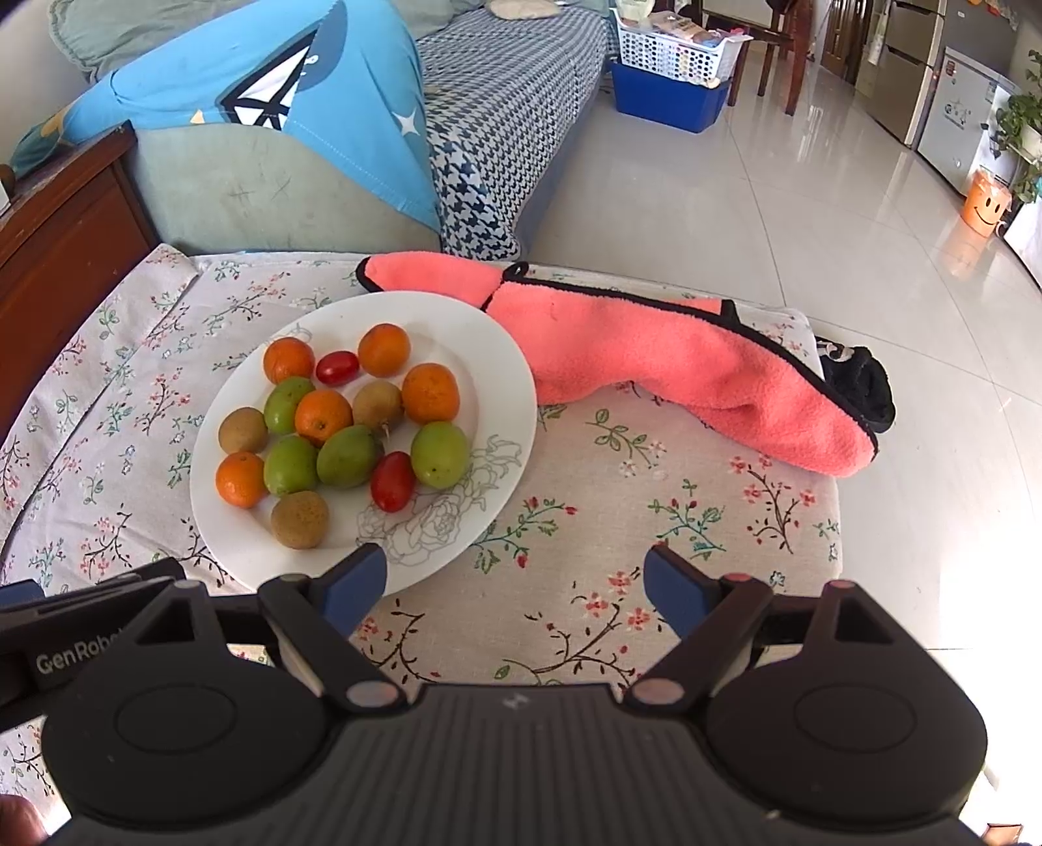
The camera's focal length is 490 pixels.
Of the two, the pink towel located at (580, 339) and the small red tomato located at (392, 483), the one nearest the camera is the small red tomato.
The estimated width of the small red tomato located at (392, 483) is twenty-two millimetres.
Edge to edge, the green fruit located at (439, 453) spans twenty-eight millimetres.
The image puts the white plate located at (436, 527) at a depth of two hundred fifteen millimetres.
